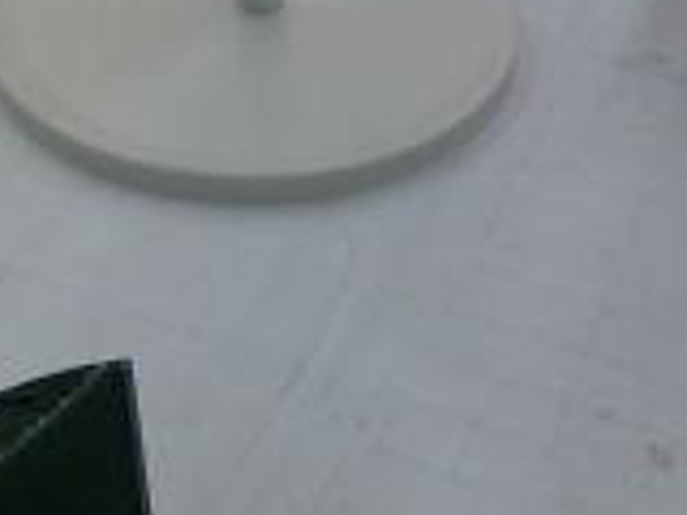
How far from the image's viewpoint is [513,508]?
0.820 feet

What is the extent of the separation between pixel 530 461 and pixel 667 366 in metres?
0.059

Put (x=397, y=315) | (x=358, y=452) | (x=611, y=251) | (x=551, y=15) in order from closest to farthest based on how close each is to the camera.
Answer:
(x=358, y=452) → (x=397, y=315) → (x=611, y=251) → (x=551, y=15)

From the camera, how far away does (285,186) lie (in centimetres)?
32.9

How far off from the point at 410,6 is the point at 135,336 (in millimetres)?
190

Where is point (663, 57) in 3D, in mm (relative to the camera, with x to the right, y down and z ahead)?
(139, -87, 397)

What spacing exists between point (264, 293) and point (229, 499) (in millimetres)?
73

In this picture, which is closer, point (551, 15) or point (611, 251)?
point (611, 251)

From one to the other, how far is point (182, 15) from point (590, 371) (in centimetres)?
21.6

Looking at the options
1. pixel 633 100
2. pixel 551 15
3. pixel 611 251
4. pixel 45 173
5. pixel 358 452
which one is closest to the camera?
pixel 358 452

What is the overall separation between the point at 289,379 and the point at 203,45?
0.154 m

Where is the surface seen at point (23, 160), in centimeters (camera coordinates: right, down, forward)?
(-10.7, -3.2, 34.6)

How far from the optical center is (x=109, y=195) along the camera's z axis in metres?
0.335

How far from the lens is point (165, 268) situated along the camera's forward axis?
1.021 feet

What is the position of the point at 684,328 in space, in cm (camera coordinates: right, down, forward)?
(11.2, 2.3, 29.4)

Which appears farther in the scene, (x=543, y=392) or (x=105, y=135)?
(x=105, y=135)

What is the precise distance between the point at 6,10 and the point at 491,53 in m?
0.185

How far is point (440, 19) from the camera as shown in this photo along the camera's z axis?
1.293 ft

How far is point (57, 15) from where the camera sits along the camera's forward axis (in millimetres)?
388

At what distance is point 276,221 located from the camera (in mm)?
327

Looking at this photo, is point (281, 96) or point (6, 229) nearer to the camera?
point (6, 229)

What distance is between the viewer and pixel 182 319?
0.975ft

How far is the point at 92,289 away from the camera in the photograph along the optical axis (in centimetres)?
30.5
